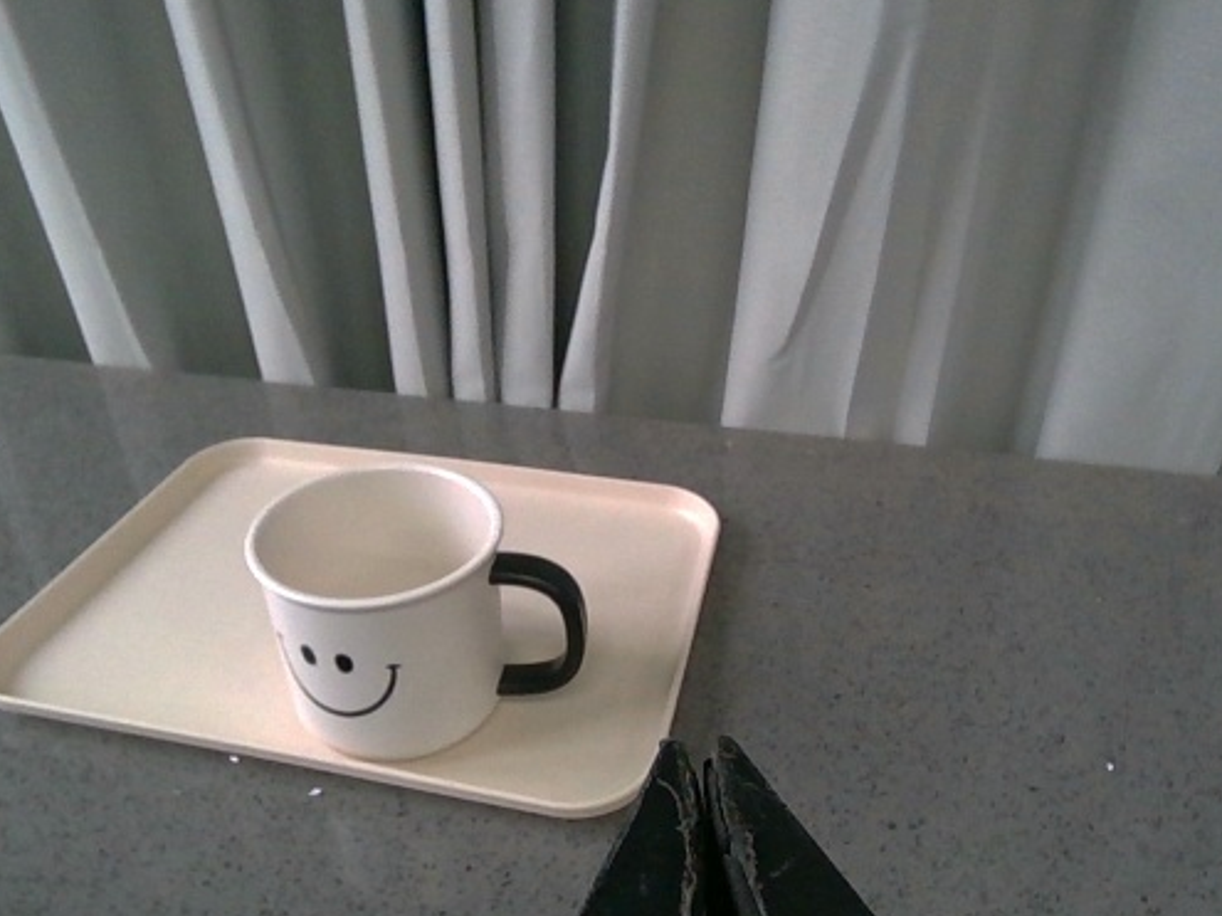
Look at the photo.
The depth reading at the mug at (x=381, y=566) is 420 millimeters.
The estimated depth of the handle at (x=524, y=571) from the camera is 372 millimeters.
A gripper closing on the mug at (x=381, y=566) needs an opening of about 105 millimeters.
